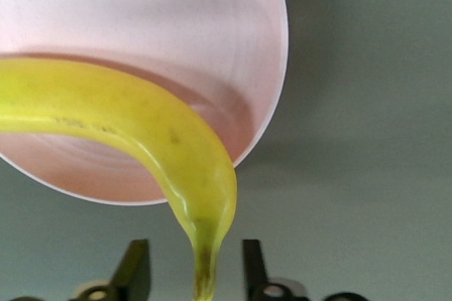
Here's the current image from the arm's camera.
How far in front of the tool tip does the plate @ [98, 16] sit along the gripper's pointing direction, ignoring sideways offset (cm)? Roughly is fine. 6 centimeters or so.
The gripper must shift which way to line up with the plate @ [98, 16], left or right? That's left.
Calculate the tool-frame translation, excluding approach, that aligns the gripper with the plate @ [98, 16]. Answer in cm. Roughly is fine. You'd move 5 centimeters left and 11 centimeters up.
